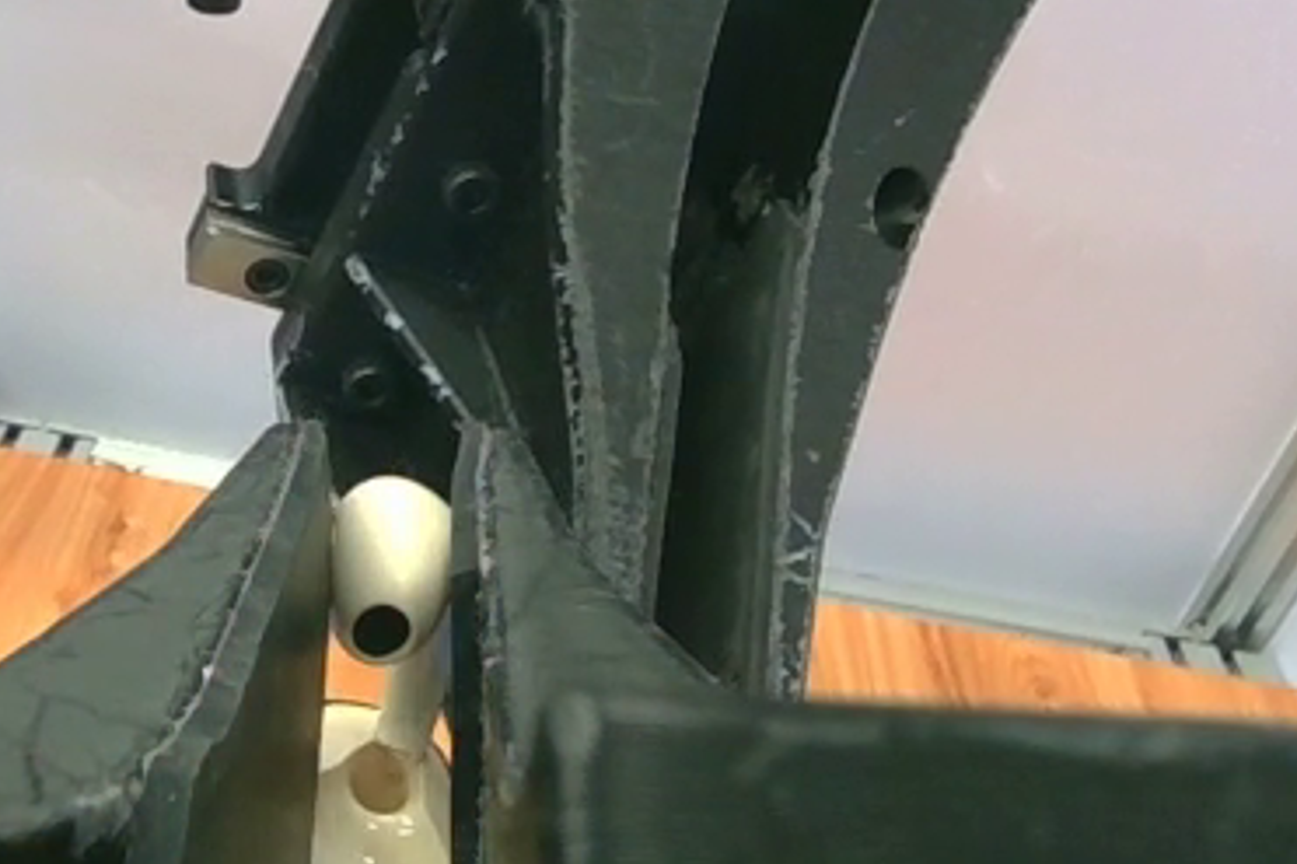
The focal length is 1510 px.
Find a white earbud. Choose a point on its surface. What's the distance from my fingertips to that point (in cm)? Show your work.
Where the fingertips would meet: at (372, 470), depth: about 14.9 cm
White earbud: at (386, 550), depth: about 13.6 cm
Forward = object depth - fingertip depth = 13.6 - 14.9 = -1.3 cm
Right of the fingertips: about 0.2 cm
Down from the fingertips: about 0.6 cm
Straight-line distance = sqrt(forward^2 + right^2 + down^2) = sqrt((-1.3)^2 + 0.2^2 + 0.6^2) = 1.4 cm
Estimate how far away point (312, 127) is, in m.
0.189
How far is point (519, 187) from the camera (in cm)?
17.6
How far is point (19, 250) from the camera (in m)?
0.804
